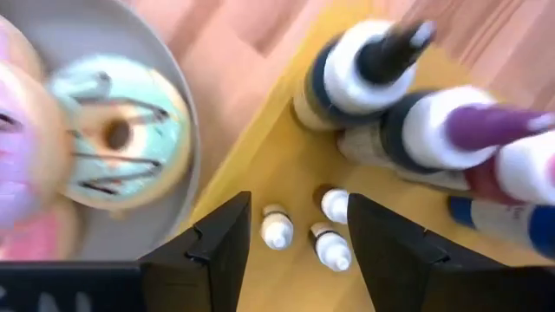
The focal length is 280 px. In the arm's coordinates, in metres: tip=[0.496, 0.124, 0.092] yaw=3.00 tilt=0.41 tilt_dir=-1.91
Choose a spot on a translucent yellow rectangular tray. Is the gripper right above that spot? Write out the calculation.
Translucent yellow rectangular tray: pixel (284, 159)
Where the gripper would land: (285, 194)
Offset right in the image ≈ -0.001 m
Offset up in the image ≈ 0.022 m
Image right, in the arm's axes = (cos(yaw), sin(yaw)) = (cos(3.00), sin(3.00)) = (-0.990, 0.141)
Image up, in the arm's axes = (-sin(yaw), cos(yaw)) = (-0.141, -0.990)
Move = offset right × image right + offset up × image up = -0.001 × (-0.990, 0.141) + 0.022 × (-0.141, -0.990) = (-0.002, -0.022) m
New position = tip + move = (0.496, 0.124) + (-0.002, -0.022) = (0.494, 0.102) m
Distance to move = √((-0.002)² + (-0.022)²) = 0.022 m
Lined up (within 0.02 m)? 0.022 ≥ 0.02, so no
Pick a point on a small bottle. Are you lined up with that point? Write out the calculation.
Small bottle: pixel (276, 230)
Where the gripper would land: (285, 194)
Offset right in the image ≈ -0.009 m
Offset up in the image ≈ -0.015 m
Image right, in the arm's axes = (cos(yaw), sin(yaw)) = (cos(3.00), sin(3.00)) = (-0.990, 0.141)
Image up, in the arm's axes = (-sin(yaw), cos(yaw)) = (-0.141, -0.990)
Move = offset right × image right + offset up × image up = -0.009 × (-0.990, 0.141) + (-0.015) × (-0.141, -0.990) = (0.011, 0.014) m
New position = tip + move = (0.496, 0.124) + (0.011, 0.014) = (0.507, 0.138) m
Distance to move = √(0.011² + 0.014²) = 0.018 m
Lined up (within 0.02 m)? 0.018 < 0.02, so yes
